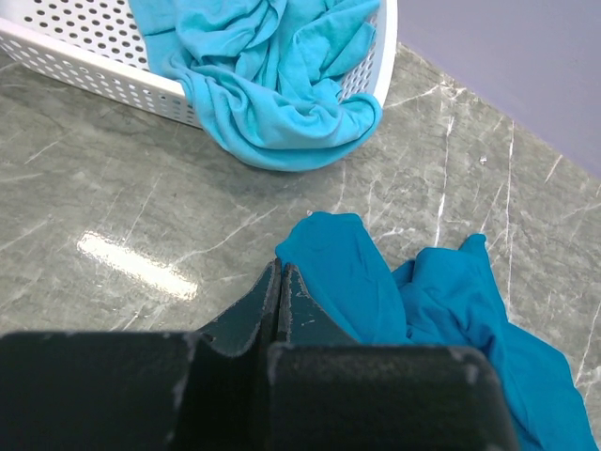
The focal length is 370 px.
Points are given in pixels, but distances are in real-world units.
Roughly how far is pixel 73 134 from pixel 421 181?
0.351 metres

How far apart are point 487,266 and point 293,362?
1.435 feet

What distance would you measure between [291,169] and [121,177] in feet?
0.480

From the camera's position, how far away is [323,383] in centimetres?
3.1

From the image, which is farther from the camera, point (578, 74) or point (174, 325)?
point (578, 74)

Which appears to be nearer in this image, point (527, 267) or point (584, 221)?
point (527, 267)

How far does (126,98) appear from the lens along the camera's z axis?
30.1 cm

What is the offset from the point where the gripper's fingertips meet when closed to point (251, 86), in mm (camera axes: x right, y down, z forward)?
(-28, -118, 112)

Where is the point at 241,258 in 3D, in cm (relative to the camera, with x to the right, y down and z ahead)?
(-5.2, 2.8, 33.1)

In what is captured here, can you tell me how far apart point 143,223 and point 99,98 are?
121 mm

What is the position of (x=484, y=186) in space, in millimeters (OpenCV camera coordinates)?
(229, -51, 452)

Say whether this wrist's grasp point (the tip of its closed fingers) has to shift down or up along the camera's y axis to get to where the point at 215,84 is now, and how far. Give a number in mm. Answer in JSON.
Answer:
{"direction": "up", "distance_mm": 120}

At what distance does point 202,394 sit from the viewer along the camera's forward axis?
1.62 inches

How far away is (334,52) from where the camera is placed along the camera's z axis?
37.1 centimetres

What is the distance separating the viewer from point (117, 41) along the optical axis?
337 millimetres

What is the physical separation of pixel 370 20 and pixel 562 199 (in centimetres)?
35.9

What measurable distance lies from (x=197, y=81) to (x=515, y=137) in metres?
0.435

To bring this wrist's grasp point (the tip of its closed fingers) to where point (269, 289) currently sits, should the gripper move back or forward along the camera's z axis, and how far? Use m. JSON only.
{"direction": "back", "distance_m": 0.038}

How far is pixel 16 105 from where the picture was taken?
0.301m

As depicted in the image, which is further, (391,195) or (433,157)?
(433,157)

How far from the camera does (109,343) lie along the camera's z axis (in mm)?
33

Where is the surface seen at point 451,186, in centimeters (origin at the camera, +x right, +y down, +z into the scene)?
(18.1, -4.9, 43.5)

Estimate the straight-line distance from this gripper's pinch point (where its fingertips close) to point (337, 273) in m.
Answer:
0.145

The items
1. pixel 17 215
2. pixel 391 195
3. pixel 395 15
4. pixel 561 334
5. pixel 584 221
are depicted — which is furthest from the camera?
pixel 584 221

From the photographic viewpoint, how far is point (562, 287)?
456 millimetres

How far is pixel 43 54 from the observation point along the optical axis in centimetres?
25.4

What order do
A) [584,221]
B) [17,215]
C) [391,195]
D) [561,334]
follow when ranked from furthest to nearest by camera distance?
[584,221]
[561,334]
[391,195]
[17,215]
